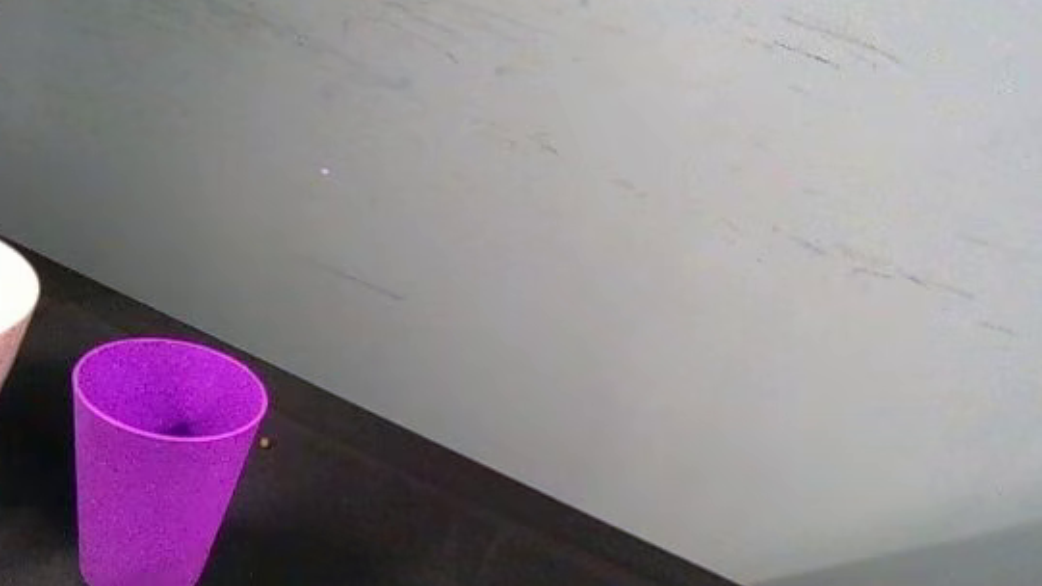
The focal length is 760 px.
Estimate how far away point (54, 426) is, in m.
0.35
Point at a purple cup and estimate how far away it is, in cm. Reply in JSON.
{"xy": [170, 411], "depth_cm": 29.2}
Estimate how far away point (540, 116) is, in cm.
64.7
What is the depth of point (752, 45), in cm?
57.8
